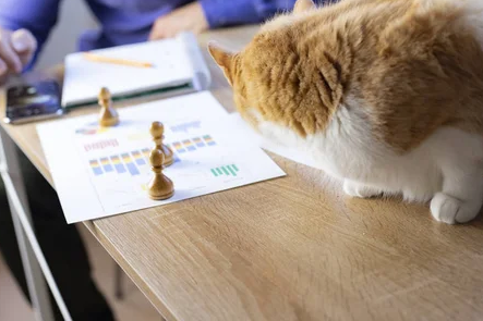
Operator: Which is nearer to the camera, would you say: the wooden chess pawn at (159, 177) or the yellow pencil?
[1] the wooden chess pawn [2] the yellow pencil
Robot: [1]
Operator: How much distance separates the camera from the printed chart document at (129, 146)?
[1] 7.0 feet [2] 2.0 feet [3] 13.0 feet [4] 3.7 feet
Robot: [4]
